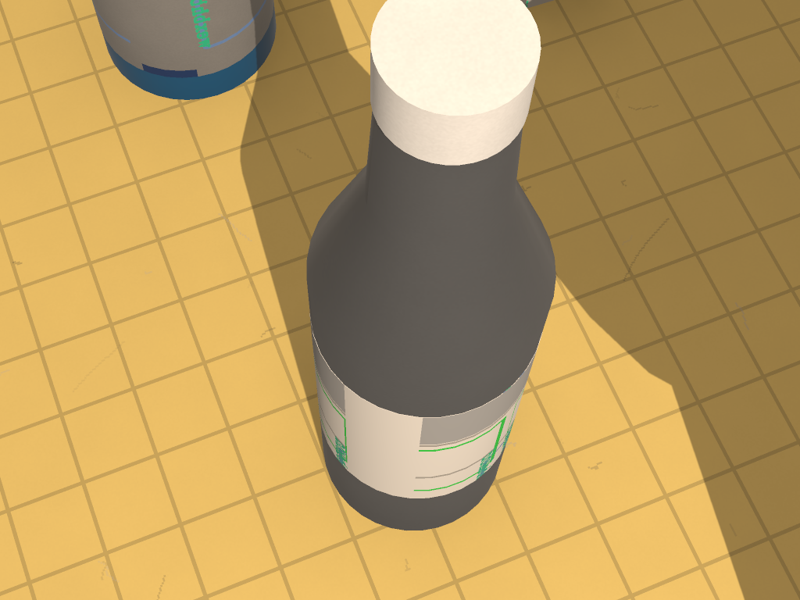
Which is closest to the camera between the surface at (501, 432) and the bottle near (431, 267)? bottle near (431, 267)
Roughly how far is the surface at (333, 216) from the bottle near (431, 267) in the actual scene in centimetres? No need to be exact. 3
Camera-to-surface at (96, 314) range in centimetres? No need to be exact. 46
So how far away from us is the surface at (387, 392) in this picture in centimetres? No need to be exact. 32
